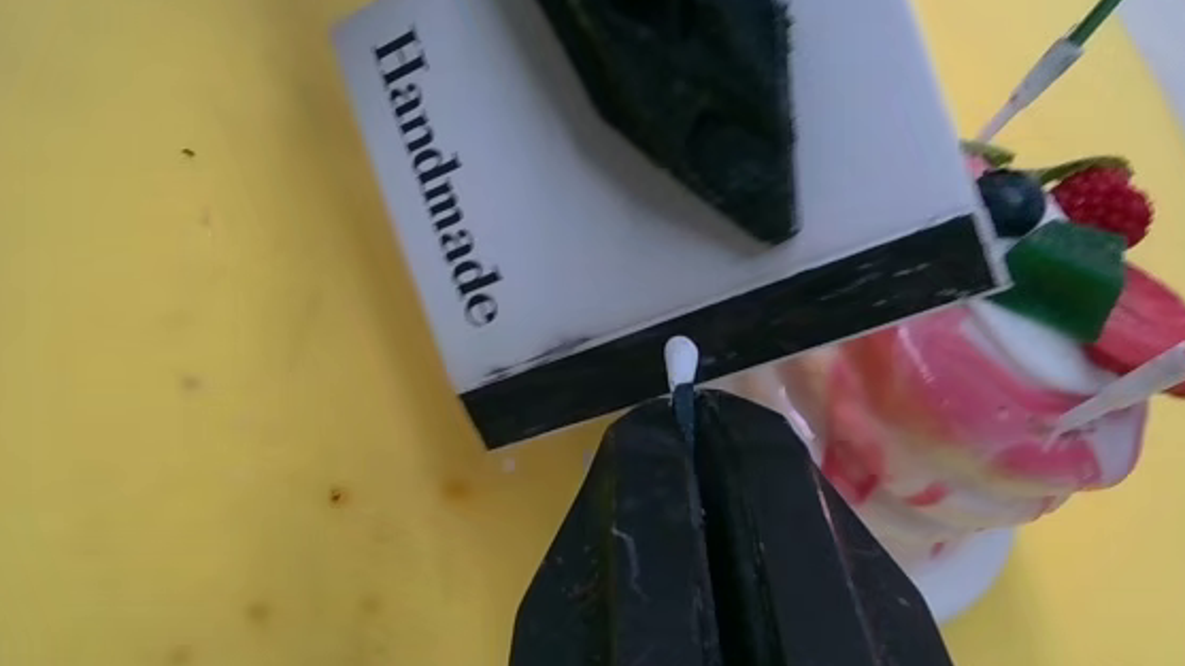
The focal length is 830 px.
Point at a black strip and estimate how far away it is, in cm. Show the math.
Pixel: (907, 275)
Opposite edges: (475, 420), (983, 251)
Apparent size = √((983 - 475)² + (420 - 251)²) = 535 px
Physical size ≈ 8.3 cm
Depth = focal length × physical size / apparent size = 830 × 8.3 / 535 = 12.9 cm
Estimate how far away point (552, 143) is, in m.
0.12
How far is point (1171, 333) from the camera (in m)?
0.15
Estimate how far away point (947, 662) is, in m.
0.06
